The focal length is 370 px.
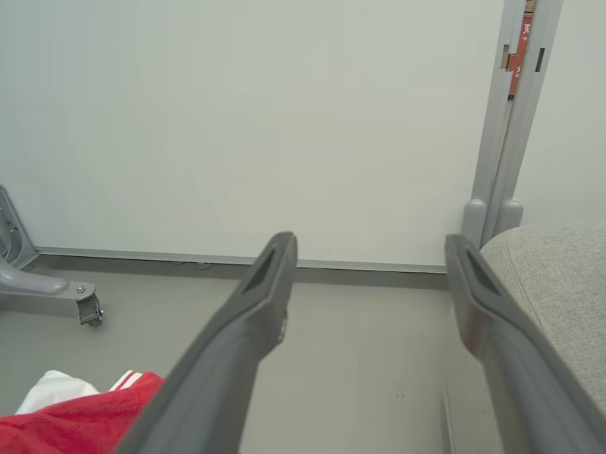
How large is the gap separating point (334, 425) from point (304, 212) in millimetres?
372

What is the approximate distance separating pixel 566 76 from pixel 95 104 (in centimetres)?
80.0

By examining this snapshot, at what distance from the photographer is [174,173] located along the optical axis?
747 mm

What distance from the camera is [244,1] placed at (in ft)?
1.856

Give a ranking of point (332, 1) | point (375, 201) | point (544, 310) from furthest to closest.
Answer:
point (375, 201), point (332, 1), point (544, 310)

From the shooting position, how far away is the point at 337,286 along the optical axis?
833 mm

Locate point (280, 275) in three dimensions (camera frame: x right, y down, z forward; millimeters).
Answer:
(-5, 12, 95)

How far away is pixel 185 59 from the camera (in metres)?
0.630

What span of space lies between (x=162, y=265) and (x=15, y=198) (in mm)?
324

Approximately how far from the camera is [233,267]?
0.928 meters

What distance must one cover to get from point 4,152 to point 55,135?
13.3 centimetres

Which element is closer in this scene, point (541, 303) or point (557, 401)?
point (557, 401)

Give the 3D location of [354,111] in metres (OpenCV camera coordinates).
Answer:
(0.087, -0.195, 0.618)

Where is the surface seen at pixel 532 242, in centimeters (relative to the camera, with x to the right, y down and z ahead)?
(24.4, 1.7, 36.7)

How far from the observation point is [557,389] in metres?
0.060

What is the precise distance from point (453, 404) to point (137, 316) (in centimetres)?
64.0

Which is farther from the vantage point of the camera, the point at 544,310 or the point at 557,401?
the point at 544,310

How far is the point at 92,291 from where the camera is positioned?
775 millimetres

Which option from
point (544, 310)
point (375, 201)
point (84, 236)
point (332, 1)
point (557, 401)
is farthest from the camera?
point (84, 236)

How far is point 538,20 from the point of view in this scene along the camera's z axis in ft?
1.617

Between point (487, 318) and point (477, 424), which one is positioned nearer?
point (487, 318)

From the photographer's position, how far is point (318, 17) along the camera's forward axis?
0.556 metres

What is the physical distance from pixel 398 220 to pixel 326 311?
23.9 centimetres
